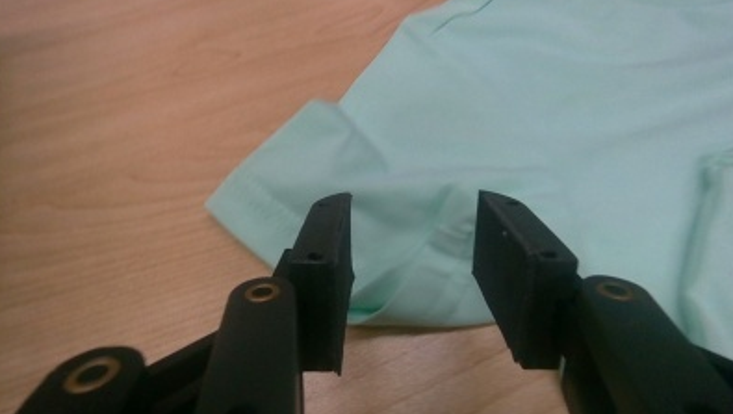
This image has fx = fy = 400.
Depth to the spot at column 375, row 136, please.
15.1 centimeters
Give me the direct distance from the spot at column 561, row 75 to the spot at column 372, row 372.
14.4 centimeters
Would you say the spot at column 561, row 75 lies more than 20 centimeters from where the camera is? True or false?
false
